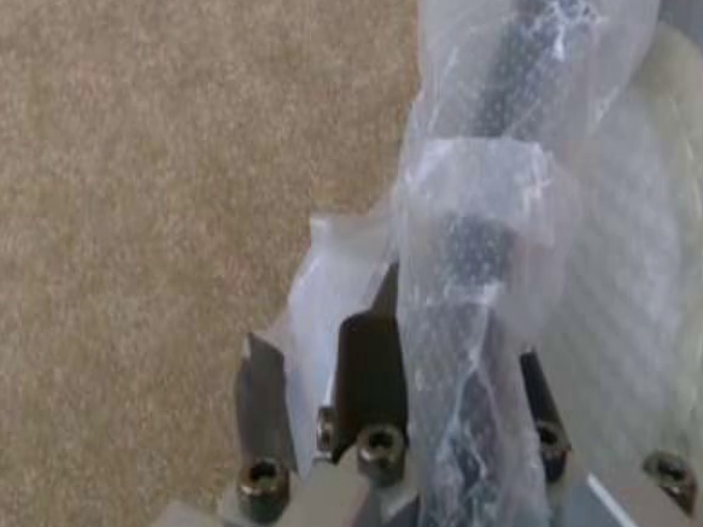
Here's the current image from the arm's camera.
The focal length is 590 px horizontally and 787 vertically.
The estimated depth of the spot at (x=303, y=44) from the camera is 49.1 centimetres.
The scene depth at the spot at (x=262, y=64) is 47.8 centimetres.
Along the camera's viewing axis, the spot at (x=376, y=71) is 48.9 centimetres out.
By my estimate, the spot at (x=224, y=105) is 46.1 centimetres from the camera.
